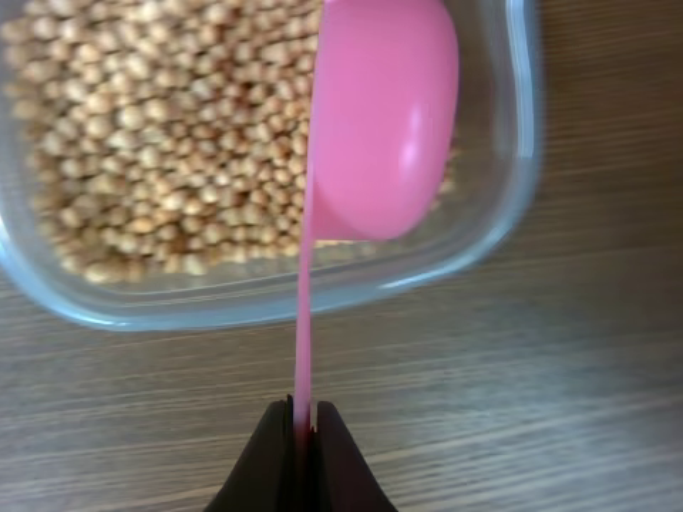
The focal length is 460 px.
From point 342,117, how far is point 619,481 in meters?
0.266

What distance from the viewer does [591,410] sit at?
0.251 metres

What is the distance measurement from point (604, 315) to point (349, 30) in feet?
0.671

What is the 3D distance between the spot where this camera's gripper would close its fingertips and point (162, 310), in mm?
57

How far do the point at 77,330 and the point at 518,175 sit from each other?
0.604 ft

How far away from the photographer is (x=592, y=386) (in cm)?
24.8

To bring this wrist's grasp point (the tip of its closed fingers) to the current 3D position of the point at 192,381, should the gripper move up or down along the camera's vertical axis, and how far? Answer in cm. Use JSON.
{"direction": "down", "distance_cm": 2.3}

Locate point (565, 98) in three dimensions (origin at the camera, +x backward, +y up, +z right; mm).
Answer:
(-221, 73, 103)

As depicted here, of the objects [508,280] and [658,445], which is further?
[658,445]

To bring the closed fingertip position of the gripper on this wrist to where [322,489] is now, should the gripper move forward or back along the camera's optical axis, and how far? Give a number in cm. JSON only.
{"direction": "back", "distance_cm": 3.1}

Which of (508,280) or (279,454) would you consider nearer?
(279,454)

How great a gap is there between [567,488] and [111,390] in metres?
0.239

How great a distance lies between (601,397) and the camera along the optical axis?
0.822ft

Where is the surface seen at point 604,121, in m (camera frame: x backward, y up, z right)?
(-0.226, 0.063, 0.123)

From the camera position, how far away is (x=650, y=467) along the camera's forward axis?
26.4 cm

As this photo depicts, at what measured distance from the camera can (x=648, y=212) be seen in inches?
9.40

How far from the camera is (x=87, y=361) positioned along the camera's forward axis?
19.5cm

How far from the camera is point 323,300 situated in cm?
13.8

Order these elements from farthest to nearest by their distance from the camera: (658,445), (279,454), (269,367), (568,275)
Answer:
(658,445), (568,275), (269,367), (279,454)

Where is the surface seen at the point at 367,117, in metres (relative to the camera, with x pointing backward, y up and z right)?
(-0.104, 0.031, 0.006)

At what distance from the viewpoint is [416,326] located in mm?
224

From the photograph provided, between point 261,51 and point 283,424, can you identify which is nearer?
point 283,424

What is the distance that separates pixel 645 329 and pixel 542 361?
5.8 centimetres

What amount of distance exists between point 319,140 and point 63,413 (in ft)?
0.590

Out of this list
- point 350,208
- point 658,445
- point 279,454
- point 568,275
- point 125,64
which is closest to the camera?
point 279,454

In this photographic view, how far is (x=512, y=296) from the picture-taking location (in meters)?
0.231

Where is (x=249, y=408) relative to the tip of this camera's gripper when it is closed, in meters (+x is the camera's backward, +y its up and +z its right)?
(-0.119, -0.037, -0.035)
